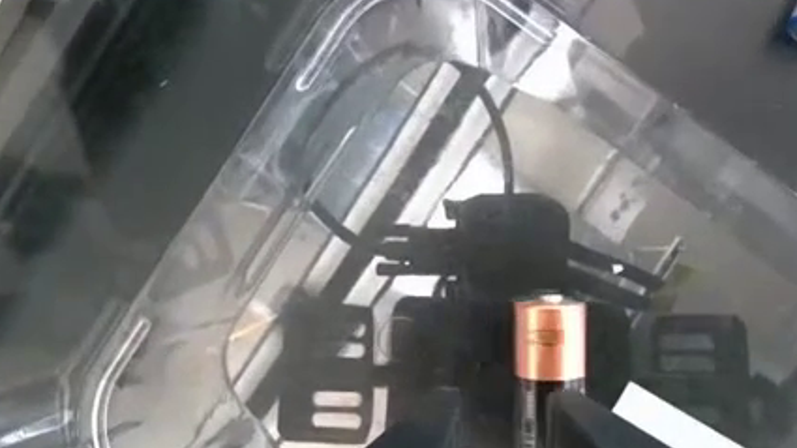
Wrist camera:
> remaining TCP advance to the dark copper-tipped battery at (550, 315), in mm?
14 mm
